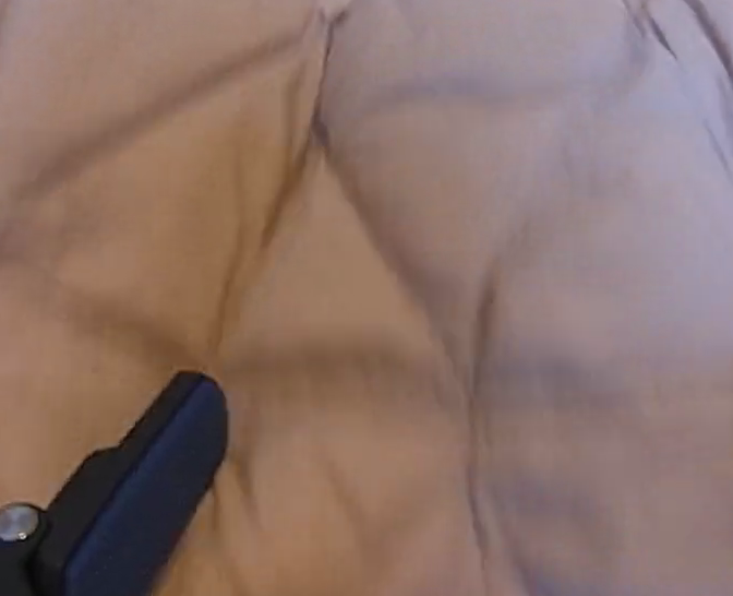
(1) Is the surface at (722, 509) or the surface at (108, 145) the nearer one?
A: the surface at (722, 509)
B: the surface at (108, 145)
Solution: A
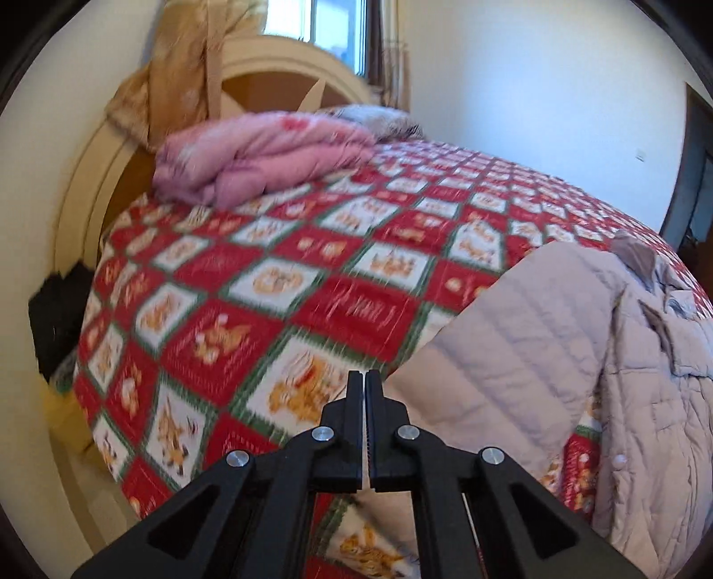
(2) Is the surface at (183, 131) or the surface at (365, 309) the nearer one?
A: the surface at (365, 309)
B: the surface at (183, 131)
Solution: A
